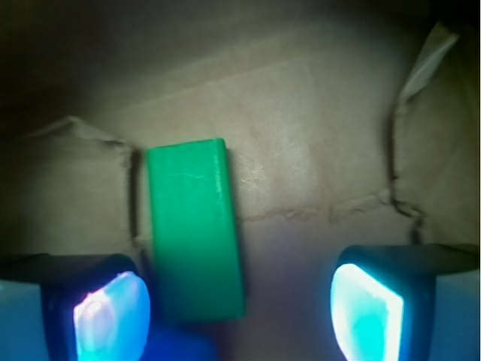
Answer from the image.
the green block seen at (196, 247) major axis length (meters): 0.061
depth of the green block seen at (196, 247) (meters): 0.085
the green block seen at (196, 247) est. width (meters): 0.029
